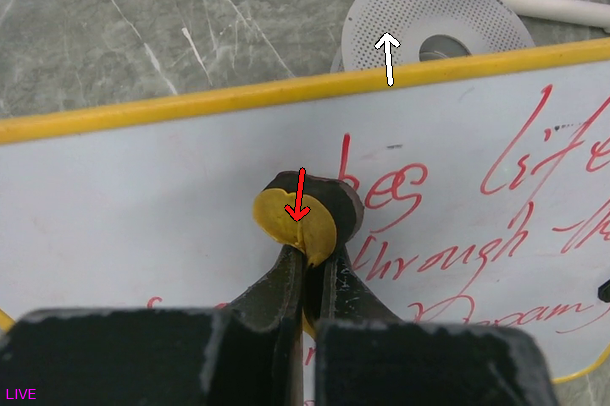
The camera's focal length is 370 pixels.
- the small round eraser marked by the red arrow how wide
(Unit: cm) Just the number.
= 3.2
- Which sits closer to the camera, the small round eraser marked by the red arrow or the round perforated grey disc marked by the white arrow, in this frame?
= small round eraser
